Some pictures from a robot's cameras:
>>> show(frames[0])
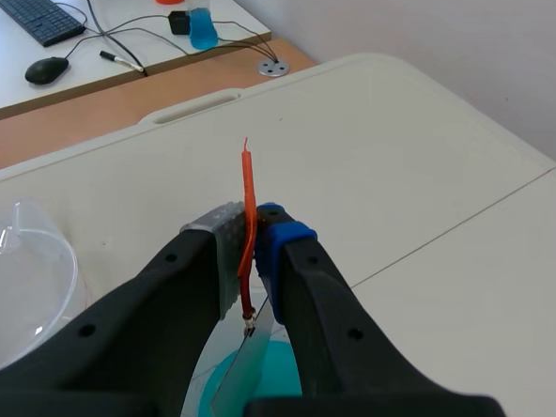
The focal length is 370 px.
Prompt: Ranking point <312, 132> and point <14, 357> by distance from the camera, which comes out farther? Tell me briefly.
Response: Probably point <312, 132>.

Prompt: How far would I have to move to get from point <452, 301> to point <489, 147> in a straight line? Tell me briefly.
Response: It comes to 7.4 in.

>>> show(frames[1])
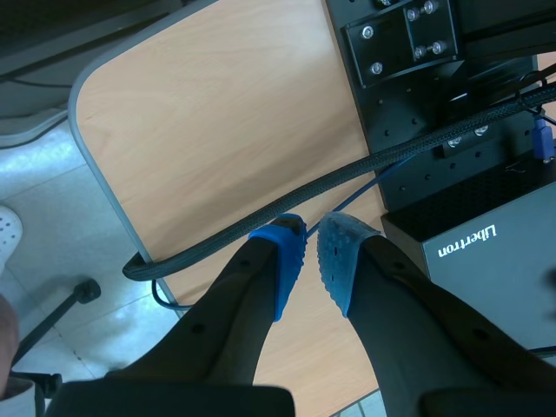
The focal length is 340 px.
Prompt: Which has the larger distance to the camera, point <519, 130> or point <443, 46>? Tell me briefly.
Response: Point <519, 130> is further.

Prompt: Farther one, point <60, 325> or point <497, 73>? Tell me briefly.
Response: Looks like point <60, 325>.

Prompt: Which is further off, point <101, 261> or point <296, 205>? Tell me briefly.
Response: Point <101, 261> is more distant.

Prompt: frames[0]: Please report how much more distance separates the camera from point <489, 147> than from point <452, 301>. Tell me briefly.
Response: Looks like 3.9 in.

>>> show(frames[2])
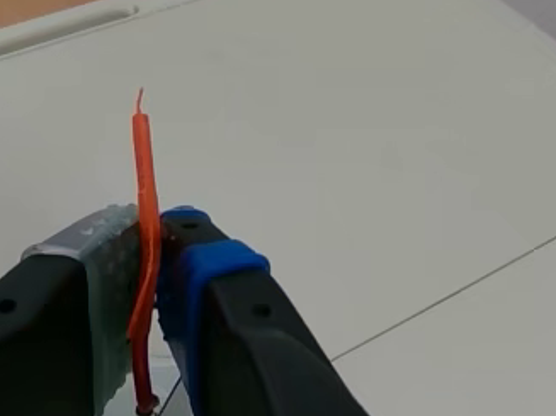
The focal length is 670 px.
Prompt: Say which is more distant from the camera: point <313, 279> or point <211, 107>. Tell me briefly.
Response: The farther one is point <211, 107>.

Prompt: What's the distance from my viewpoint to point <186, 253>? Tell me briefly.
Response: Roughly 4.2 in.

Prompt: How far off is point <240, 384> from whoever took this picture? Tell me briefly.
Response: 3.3 in from the camera.

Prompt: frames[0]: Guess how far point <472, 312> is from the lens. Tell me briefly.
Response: About 10.3 in from the camera.

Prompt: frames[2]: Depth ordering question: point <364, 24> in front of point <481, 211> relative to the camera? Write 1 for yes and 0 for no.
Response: 0

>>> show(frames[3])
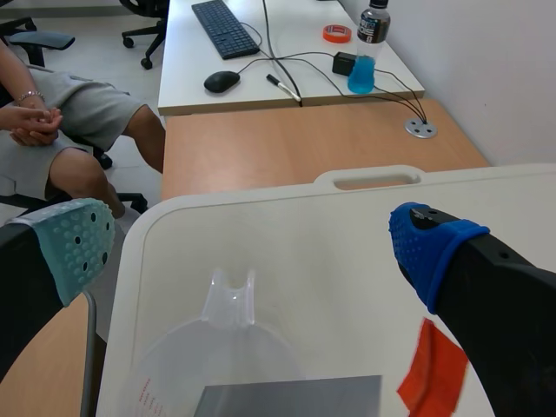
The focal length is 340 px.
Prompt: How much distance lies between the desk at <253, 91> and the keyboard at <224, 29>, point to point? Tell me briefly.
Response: The distance is about 13.3 in.

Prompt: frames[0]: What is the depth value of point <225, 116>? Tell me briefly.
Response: 15.7 in, roughly.

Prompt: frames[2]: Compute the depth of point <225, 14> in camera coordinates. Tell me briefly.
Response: That's 16.6 in.

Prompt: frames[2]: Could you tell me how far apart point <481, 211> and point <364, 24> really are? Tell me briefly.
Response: That's roughly 6.1 in.

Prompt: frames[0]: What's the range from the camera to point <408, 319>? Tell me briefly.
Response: Maybe 10.2 in.

